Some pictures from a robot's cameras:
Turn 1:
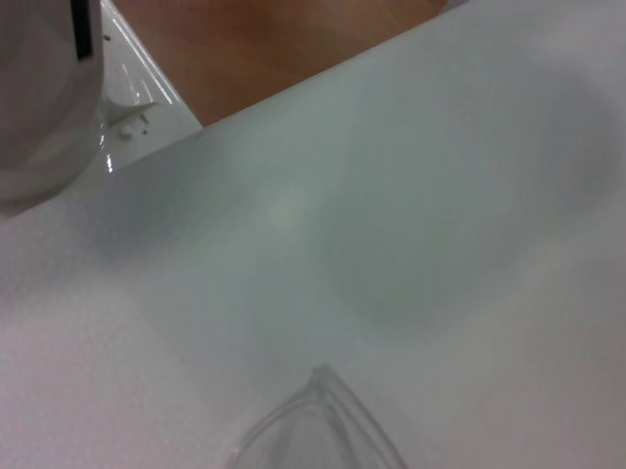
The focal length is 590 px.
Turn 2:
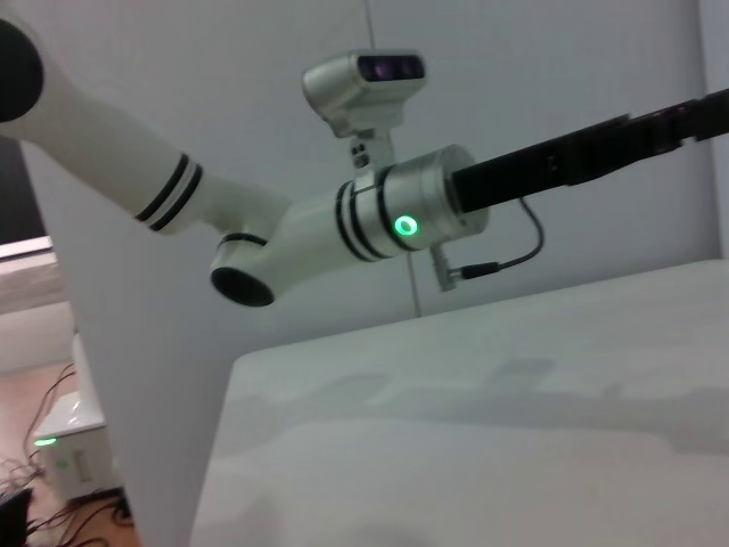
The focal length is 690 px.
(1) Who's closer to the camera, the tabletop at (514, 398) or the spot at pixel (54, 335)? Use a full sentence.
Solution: Of the tabletop at (514, 398) and the spot at pixel (54, 335), the one in front from the camera's view is the tabletop at (514, 398).
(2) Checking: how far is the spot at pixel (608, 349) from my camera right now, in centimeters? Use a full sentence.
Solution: The z-distance from the camera to the spot at pixel (608, 349) is 60.3 cm.
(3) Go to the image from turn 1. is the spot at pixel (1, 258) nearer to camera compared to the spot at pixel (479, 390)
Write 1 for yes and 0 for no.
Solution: 1
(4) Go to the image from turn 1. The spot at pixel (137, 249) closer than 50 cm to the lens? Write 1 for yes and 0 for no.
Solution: 1
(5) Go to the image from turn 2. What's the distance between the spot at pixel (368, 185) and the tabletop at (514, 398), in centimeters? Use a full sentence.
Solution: A string stretched from the spot at pixel (368, 185) to the tabletop at (514, 398) would measure 22.6 cm.
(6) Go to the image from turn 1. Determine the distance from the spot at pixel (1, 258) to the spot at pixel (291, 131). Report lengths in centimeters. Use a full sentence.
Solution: distance from the spot at pixel (1, 258) to the spot at pixel (291, 131) is roughly 12.0 cm
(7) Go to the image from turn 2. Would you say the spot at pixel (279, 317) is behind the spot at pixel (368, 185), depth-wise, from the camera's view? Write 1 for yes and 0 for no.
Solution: 1
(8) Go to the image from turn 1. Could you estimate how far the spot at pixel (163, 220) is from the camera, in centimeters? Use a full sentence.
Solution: The camera is separated from the spot at pixel (163, 220) by 22.6 cm.
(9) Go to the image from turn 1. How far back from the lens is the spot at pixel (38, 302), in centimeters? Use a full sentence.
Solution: The spot at pixel (38, 302) is at a depth of 20.5 cm.
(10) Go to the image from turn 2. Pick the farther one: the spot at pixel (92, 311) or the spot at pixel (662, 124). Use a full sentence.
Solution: Depth comparison of the spot at pixel (92, 311) and the spot at pixel (662, 124): the farther is the spot at pixel (92, 311).
